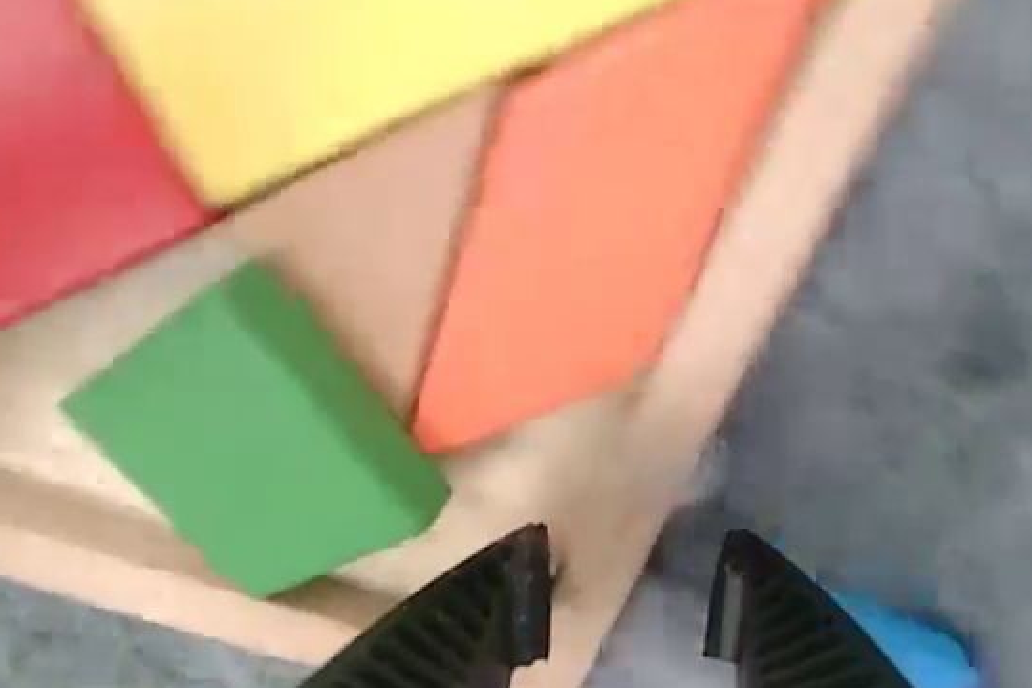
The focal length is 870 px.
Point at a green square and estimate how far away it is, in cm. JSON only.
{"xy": [239, 423], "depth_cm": 10.7}
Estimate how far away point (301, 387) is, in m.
0.10
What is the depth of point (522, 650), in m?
0.11
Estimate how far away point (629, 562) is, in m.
0.12
